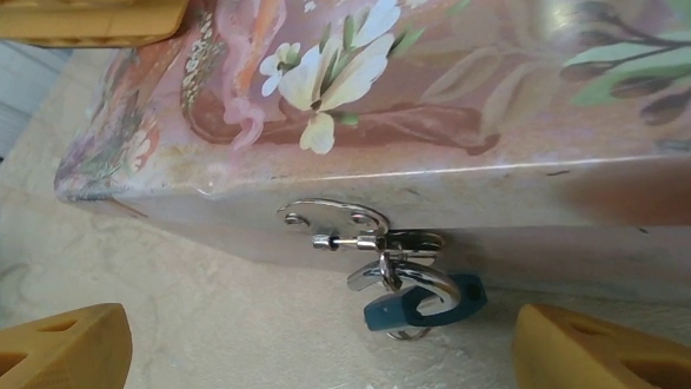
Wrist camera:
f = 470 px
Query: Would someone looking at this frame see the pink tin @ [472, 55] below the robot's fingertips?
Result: no
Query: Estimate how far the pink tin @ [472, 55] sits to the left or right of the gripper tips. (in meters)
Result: right: 0.021 m
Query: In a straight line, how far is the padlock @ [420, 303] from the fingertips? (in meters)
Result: around 0.029 m
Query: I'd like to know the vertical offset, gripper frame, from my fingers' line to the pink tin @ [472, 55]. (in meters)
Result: up: 0.056 m
